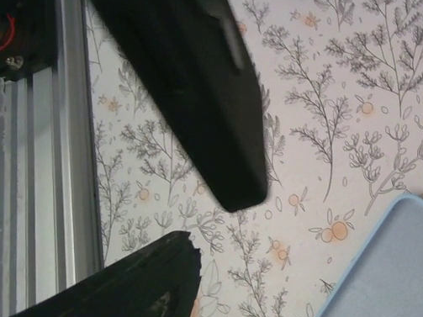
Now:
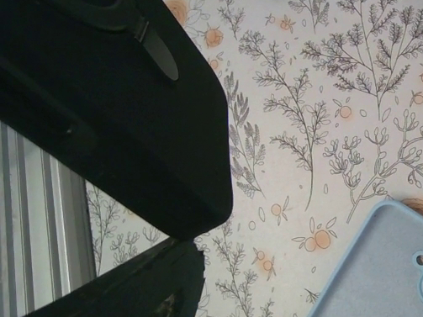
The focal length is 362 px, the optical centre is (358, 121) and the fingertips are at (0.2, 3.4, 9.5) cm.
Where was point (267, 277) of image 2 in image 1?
[282, 267]
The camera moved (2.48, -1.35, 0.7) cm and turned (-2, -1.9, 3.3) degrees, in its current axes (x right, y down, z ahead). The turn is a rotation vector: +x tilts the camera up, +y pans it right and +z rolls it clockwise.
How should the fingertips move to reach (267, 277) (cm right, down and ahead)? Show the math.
Same point in image 1: (282, 267)
Lens distortion: small
With the camera's turn undone = (282, 267) rotated by (2, 1.9, -3.3) degrees = (303, 255)
Disparity in x = 303 - 267 = 36 px
Pixels from centre = 303 - 358 = -55 px
Depth = (focal length * move right - pixels from centre * move ahead) / disparity = (362 * 2.48 - (-55) * 0.7) / 36 = (897.76 - (-38.5)) / 36 = 936.26 / 36 = 26.0 cm
Right of the camera = (x - centre x) * depth / focal length = (267 - 358) * 26.0 / 362 = -6.5 cm
Down from the camera = (y - centre y) * depth / focal length = (277 - 121) * 26.0 / 362 = 11.2 cm
Offset = (right, down, depth) - fingertips = (-6.5, 11.2, 26.0) - (0.2, 3.4, 9.5) = (-6.7, 7.8, 16.5) cm
Between the fingers? no
